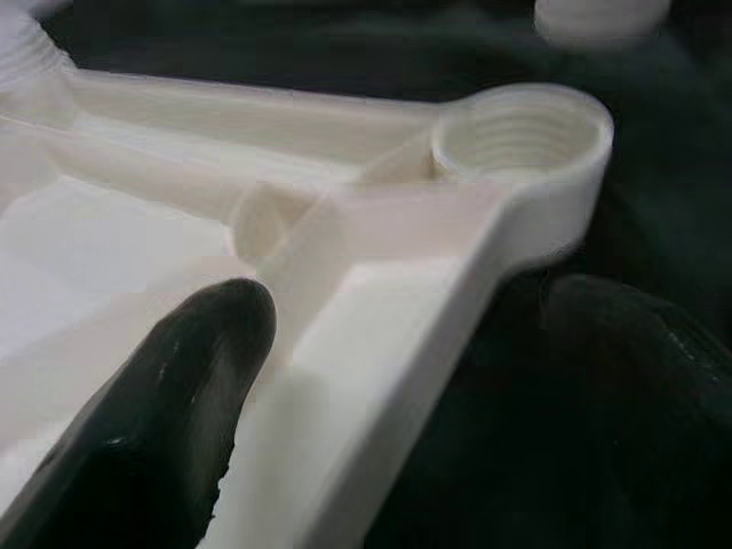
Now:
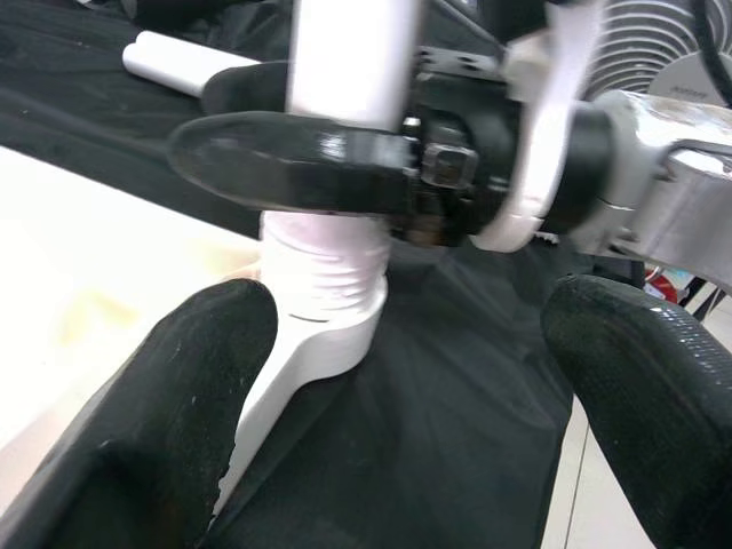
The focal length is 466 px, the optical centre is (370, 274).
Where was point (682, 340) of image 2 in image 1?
on the gripper
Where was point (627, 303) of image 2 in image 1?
on the gripper
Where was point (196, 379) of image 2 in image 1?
on the gripper
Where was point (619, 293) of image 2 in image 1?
on the gripper
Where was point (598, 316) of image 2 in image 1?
on the gripper
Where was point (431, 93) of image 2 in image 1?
out of view
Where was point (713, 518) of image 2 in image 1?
on the gripper
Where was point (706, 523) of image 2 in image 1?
on the gripper
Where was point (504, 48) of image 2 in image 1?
out of view
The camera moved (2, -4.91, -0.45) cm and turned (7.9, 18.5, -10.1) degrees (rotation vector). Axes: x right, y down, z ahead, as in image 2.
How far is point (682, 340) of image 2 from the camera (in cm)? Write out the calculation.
Match in image 1: it moves with the camera, so can't triangulate
Depth by eye ≈ 6.7 cm
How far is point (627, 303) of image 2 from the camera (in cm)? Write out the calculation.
Match in image 1: it moves with the camera, so can't triangulate
Depth by eye ≈ 7.8 cm
